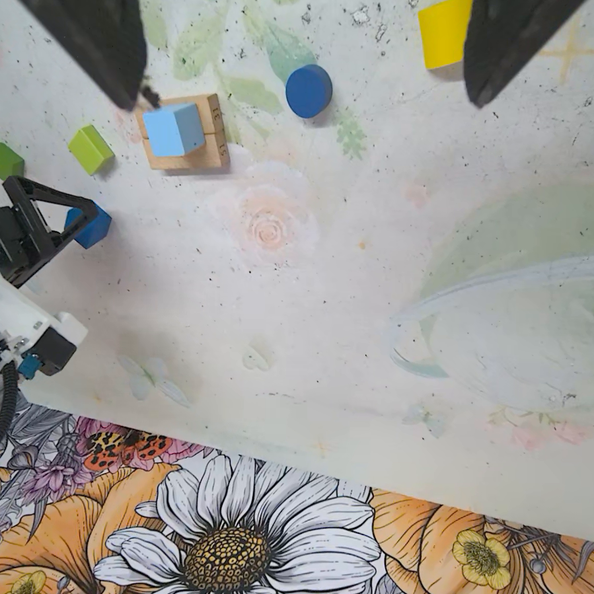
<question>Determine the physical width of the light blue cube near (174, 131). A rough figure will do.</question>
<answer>Maybe 43 millimetres.</answer>
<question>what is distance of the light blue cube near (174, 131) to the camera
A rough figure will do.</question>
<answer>Roughly 330 millimetres.</answer>
